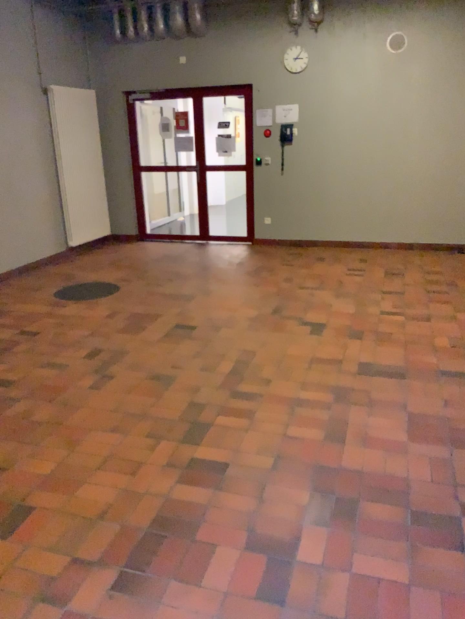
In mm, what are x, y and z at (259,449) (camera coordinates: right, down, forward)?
(139, 741, 2613)

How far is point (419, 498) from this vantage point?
2.22 metres

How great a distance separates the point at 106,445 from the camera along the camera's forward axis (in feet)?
8.77

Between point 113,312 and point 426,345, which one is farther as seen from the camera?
point 113,312

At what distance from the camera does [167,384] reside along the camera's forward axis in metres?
3.32

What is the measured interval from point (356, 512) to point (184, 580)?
2.48ft

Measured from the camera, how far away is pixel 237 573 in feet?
6.16

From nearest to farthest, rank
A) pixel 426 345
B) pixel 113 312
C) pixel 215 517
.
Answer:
1. pixel 215 517
2. pixel 426 345
3. pixel 113 312

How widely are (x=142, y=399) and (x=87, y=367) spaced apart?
658 millimetres

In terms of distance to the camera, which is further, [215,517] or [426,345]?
[426,345]

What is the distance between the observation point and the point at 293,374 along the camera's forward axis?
3.42 metres

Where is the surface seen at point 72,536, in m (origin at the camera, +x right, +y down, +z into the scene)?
(-0.63, 0.93, 2.06)

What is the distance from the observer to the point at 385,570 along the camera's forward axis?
6.13 feet

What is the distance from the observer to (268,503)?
7.31 ft

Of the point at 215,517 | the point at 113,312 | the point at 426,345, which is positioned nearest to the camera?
the point at 215,517

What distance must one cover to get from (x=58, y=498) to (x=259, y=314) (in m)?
2.59

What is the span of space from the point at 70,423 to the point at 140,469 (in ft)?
2.09

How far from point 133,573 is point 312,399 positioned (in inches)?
60.3

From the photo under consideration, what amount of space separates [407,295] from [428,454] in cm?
262

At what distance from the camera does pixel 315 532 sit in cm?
206

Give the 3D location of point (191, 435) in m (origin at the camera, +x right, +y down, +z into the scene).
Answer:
(-0.21, 0.70, 2.75)

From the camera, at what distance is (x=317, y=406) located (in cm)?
301
